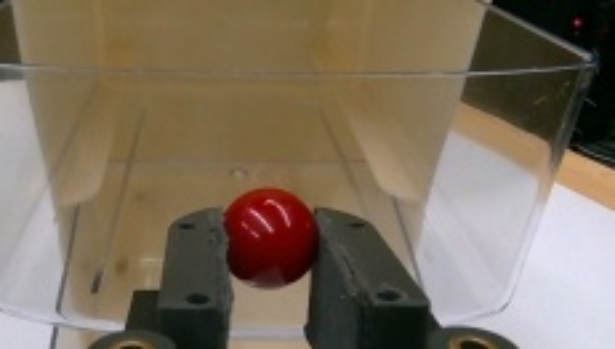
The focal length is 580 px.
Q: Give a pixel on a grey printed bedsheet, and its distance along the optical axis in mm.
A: I can't find the grey printed bedsheet in this picture.
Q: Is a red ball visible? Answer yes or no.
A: Yes
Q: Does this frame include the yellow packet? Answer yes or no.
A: No
